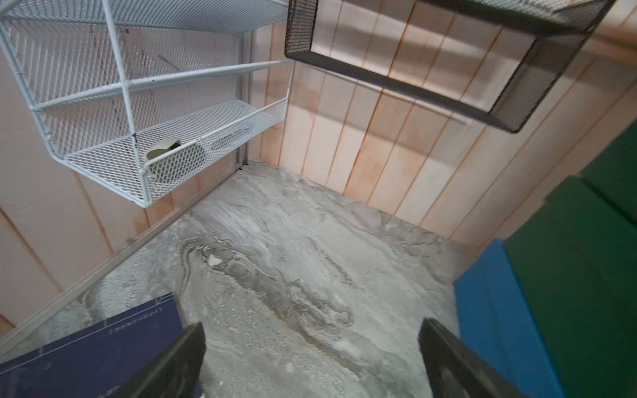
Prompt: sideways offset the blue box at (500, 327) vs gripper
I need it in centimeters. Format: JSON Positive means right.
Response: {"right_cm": 23.5}

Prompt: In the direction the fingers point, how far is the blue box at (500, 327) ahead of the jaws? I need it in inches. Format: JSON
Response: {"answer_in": 4.8}

